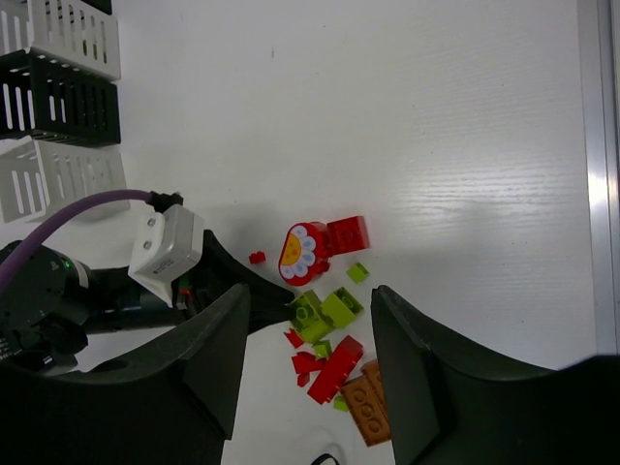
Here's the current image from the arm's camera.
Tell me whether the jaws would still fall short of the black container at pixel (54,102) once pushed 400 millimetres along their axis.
No.
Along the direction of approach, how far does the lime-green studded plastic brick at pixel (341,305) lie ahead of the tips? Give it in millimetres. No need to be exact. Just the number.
103
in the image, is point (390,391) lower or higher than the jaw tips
Lower.
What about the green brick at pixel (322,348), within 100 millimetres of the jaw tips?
No.
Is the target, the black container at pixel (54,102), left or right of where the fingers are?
left
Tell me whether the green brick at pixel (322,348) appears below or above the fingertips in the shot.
Below.
